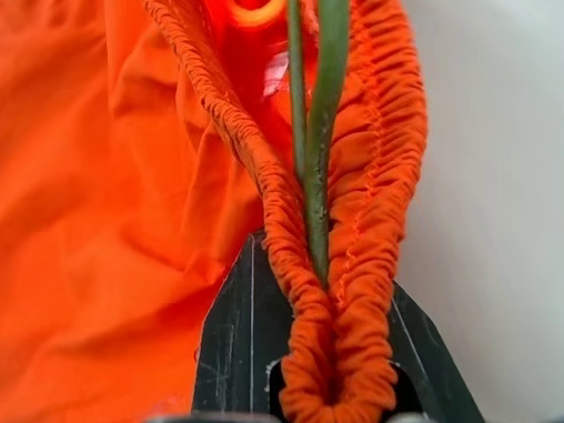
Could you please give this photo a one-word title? Fabric
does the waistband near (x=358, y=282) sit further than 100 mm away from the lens No
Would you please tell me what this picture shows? A close-up of bright orange fabric with a gathered, elastic-looking edge pulled into a narrow loop near a black gripper, with green strips running inside it.
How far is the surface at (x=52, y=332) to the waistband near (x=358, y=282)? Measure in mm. About 143 mm
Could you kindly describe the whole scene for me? Bright orange cloth fills the left side, and its ruched edge stretches down the middle into a narrow loop with long green strips inside it. Black gripper parts sit at the bottom around the end of the loop. A plain, pale surface takes up the right side.
